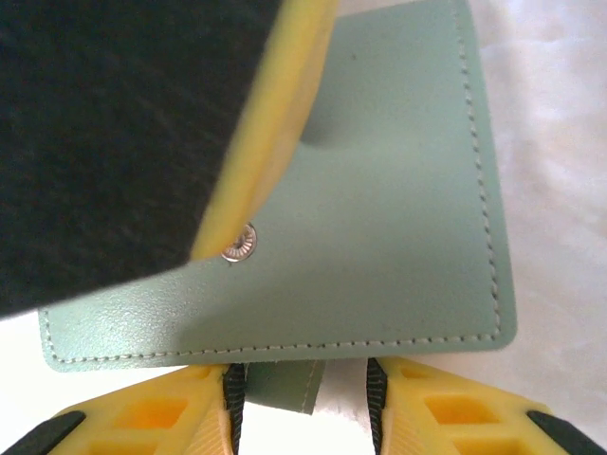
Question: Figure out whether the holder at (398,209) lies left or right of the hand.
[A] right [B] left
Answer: A

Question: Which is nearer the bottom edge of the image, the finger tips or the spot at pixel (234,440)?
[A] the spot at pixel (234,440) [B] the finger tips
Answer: A

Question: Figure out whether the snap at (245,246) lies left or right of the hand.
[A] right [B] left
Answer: B

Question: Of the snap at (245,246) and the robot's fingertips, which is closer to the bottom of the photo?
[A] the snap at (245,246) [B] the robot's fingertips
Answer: B

